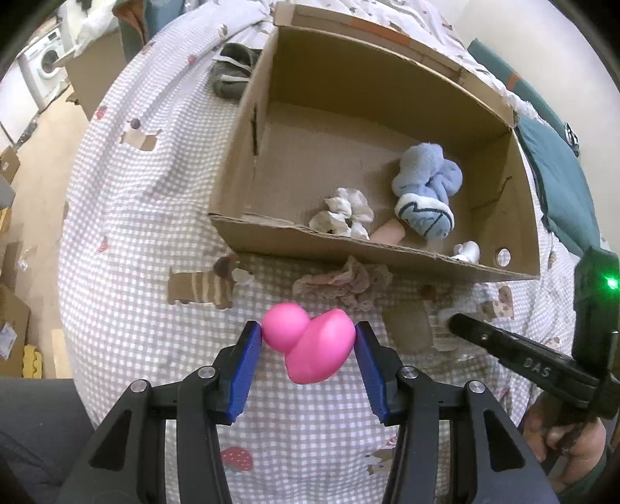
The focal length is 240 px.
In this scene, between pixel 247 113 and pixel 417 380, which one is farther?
pixel 247 113

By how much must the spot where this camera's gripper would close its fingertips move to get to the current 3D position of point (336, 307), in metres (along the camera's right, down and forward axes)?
(0.023, 0.000, 0.060)

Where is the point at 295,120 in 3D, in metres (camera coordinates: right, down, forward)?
(-0.013, -0.153, 0.222)

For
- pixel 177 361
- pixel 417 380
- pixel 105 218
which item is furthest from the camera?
pixel 105 218

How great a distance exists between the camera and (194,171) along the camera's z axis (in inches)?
8.15

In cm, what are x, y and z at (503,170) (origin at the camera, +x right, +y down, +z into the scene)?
(23.1, -11.1, 19.5)

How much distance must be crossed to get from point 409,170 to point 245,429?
0.819ft

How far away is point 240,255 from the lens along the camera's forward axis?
0.186 metres

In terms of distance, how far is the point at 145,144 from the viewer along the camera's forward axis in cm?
20.0

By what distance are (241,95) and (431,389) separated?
0.330 m

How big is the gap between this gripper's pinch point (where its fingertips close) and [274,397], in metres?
0.059

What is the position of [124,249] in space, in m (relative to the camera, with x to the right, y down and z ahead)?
(-0.161, -0.013, 0.165)

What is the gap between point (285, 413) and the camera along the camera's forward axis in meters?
0.137

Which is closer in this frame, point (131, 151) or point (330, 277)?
point (330, 277)

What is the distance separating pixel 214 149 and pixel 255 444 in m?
0.265

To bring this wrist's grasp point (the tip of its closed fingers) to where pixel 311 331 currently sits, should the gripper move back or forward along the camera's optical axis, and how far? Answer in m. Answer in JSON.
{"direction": "back", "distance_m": 0.026}

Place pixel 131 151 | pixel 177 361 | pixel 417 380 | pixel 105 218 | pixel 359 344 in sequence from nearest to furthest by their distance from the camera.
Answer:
pixel 417 380
pixel 359 344
pixel 177 361
pixel 105 218
pixel 131 151

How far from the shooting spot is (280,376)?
152 mm

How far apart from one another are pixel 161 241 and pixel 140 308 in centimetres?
5.9

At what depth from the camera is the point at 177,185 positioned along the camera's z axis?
0.199 metres

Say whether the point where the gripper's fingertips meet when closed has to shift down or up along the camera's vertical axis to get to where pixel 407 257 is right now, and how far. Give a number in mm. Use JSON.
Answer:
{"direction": "up", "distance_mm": 39}

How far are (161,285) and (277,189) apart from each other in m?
0.131

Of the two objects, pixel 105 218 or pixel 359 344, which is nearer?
pixel 359 344

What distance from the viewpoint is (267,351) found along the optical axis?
0.161m

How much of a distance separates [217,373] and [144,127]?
0.943 ft

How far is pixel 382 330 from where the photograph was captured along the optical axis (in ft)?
0.624

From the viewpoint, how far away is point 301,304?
184 mm
